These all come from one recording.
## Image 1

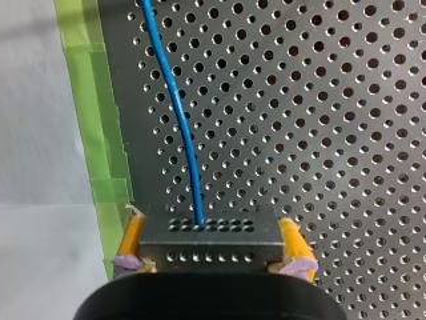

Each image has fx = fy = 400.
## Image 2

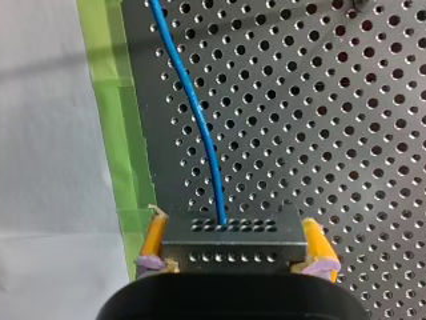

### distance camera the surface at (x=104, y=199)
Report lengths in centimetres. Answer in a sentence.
It's about 41.0 cm away.

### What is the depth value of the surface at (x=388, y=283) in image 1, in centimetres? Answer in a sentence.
The surface at (x=388, y=283) in image 1 sits about 38.2 cm away.

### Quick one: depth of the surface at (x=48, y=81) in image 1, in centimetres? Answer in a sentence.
I'd say 38.1 cm.

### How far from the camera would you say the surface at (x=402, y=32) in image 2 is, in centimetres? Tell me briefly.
Maybe 30.5 cm.

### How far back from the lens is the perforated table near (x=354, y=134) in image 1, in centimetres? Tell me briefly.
Roughly 34.5 cm from the viewpoint.

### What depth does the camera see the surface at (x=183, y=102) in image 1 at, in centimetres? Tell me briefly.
About 36.1 cm.

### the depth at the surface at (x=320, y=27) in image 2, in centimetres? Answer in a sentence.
It's about 31.8 cm away.

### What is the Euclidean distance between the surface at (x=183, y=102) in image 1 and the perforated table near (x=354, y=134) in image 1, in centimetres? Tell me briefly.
Approximately 15.2 cm.

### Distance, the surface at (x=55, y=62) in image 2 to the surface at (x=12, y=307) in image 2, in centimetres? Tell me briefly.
About 31.0 cm apart.

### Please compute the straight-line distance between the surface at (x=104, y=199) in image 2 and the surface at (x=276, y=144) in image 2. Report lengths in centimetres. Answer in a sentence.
That's roughly 18.3 cm.

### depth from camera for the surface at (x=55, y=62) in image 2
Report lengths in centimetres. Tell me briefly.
38.3 cm, roughly.

